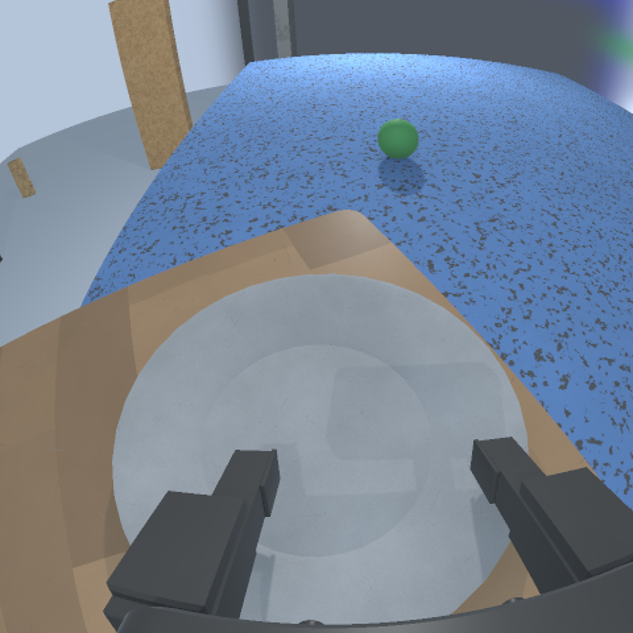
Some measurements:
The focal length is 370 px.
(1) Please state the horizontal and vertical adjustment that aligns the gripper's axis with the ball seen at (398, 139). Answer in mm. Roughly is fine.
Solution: The alignment correction needed for the ball seen at (398, 139) in the gripper's own frame is 39 mm right and 181 mm up.
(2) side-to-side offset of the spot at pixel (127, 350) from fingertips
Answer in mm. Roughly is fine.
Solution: Compared with the fingertips, the spot at pixel (127, 350) sits off to the side by 138 mm left.
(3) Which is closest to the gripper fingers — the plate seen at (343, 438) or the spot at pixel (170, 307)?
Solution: For the plate seen at (343, 438) versus the spot at pixel (170, 307), the item nearer the tool tip is the plate seen at (343, 438).
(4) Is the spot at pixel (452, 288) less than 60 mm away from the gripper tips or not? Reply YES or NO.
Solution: NO.
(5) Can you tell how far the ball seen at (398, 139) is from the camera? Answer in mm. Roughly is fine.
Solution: Seen from the camera, the ball seen at (398, 139) lies at a depth of 305 mm.
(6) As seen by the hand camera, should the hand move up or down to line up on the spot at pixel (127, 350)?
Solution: To point straight at the spot at pixel (127, 350), the robot's hand shifts in its camera picture up.
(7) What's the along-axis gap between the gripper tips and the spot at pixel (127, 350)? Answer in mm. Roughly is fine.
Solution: The remaining forward travel before the fingers are even with the spot at pixel (127, 350) is 68 mm.
